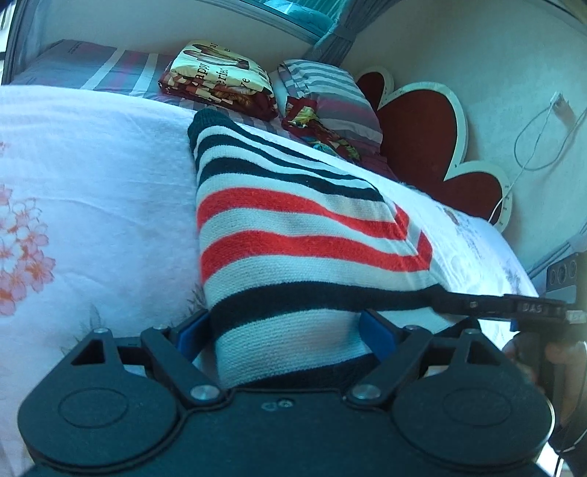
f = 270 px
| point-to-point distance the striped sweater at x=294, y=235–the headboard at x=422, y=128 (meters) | 1.44 |
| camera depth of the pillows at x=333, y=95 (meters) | 1.12 |
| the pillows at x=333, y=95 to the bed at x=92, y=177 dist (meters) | 1.23 |
